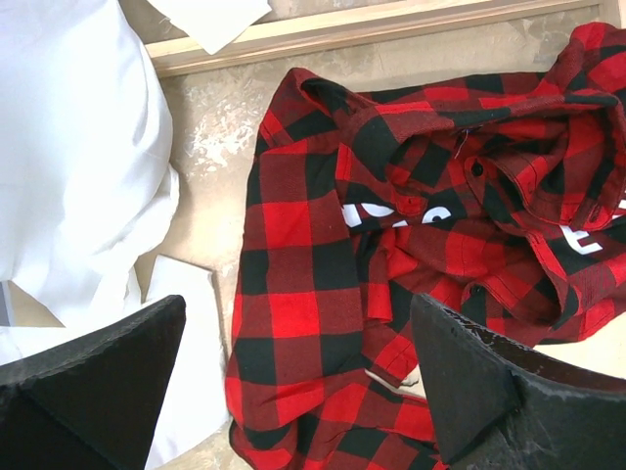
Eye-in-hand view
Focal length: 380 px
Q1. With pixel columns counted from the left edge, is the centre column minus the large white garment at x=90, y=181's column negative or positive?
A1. Positive

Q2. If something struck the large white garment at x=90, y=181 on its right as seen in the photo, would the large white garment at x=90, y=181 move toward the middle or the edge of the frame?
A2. The edge

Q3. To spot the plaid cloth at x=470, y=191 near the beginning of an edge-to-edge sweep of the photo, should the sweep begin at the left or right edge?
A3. Right

